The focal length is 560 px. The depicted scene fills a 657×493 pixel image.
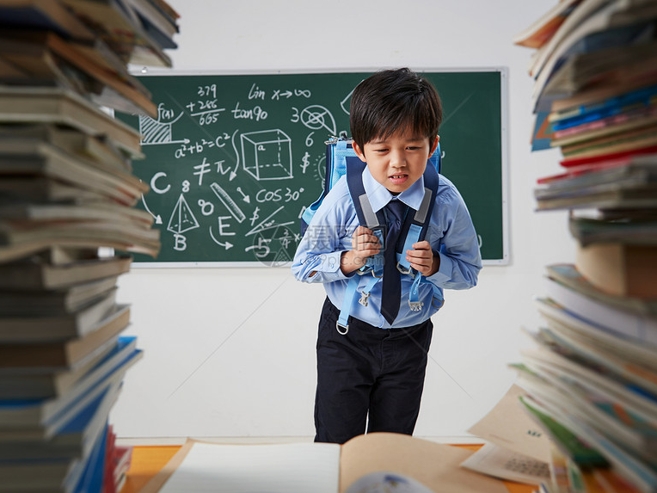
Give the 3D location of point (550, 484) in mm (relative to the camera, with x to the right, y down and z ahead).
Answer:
(237, 254, 600)

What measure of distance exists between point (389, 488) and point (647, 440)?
0.31m

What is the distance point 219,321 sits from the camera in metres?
2.84

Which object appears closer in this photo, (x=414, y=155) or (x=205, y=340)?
(x=414, y=155)

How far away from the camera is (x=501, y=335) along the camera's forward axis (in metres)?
2.85

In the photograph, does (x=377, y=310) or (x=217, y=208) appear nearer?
(x=377, y=310)

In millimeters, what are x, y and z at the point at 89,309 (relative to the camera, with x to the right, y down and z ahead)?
(-211, 55, 490)

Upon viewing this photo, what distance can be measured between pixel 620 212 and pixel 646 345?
188 mm

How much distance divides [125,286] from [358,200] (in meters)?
1.82

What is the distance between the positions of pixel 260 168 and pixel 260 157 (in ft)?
0.18

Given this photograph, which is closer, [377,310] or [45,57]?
[45,57]

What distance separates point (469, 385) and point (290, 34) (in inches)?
78.0

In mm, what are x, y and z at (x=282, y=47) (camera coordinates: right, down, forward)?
(-230, -993, 2790)

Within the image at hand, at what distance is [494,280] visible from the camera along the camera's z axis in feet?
9.32

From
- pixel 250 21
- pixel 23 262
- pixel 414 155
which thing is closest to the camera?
pixel 23 262

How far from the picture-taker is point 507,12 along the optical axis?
9.20ft

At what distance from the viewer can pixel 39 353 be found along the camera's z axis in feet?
1.49

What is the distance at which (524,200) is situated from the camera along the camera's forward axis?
2.84 metres

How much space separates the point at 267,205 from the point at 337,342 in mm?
1401

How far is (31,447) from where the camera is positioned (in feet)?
1.48

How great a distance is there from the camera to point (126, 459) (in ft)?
2.18

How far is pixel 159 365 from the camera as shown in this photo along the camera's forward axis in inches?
112

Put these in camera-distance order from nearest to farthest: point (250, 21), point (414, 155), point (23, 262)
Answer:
point (23, 262) → point (414, 155) → point (250, 21)
